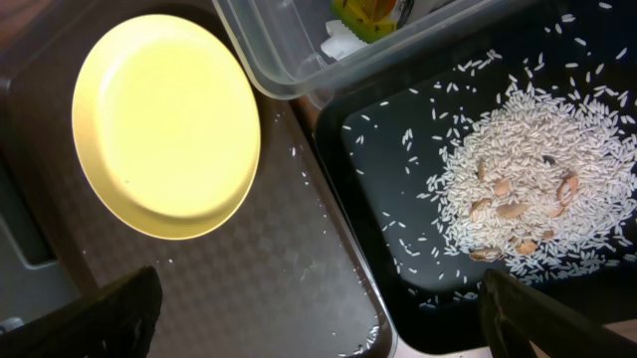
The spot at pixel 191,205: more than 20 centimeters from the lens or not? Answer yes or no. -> yes
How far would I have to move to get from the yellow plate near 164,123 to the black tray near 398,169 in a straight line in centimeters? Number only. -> 20.5
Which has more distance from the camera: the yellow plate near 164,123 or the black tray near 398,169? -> yellow plate
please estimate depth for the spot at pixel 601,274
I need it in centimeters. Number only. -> 21.7
